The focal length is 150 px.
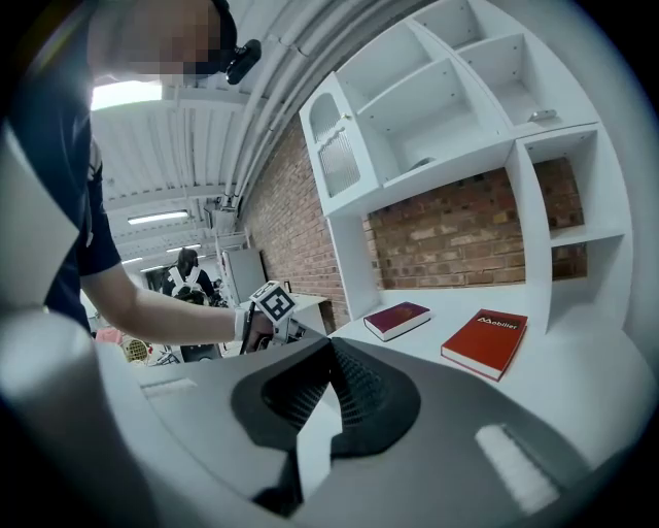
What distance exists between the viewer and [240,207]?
3020 mm

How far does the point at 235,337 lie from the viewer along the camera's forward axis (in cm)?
25.6

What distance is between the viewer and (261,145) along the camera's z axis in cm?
142.1

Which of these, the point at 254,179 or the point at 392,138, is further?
the point at 254,179

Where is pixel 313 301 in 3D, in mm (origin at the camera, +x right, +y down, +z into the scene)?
(-152, 335, 1263)

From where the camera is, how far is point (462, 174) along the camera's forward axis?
0.39m

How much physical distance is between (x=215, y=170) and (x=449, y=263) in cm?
313.8

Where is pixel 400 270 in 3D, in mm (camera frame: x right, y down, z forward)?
(361, 49, 780)

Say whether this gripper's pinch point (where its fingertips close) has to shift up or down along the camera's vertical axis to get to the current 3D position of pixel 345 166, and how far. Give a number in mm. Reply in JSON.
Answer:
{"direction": "up", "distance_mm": 416}

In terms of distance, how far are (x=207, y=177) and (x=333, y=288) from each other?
2.80 metres

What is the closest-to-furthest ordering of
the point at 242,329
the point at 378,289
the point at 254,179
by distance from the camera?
the point at 242,329 → the point at 378,289 → the point at 254,179

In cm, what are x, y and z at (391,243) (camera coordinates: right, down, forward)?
(31.7, -9.3, 78.6)

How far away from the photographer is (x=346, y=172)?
1.775 ft

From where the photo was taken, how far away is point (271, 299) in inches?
11.74

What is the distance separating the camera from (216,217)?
2999 mm

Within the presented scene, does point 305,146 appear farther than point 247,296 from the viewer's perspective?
No

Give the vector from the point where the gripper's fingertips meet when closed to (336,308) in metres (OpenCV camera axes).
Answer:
(0.043, 0.340, 1.149)

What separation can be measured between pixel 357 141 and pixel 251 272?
7.634ft

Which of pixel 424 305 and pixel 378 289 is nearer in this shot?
pixel 424 305

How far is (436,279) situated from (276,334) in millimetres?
703

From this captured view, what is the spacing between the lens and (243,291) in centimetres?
213.9

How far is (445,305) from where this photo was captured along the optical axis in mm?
548

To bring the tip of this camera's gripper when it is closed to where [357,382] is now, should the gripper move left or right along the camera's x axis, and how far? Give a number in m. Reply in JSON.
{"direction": "right", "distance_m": 0.022}

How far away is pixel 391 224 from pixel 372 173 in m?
0.37

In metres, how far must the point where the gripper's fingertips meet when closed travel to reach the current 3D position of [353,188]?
0.53

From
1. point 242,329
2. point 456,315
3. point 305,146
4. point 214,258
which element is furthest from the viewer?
point 214,258

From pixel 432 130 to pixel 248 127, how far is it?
65.09 inches
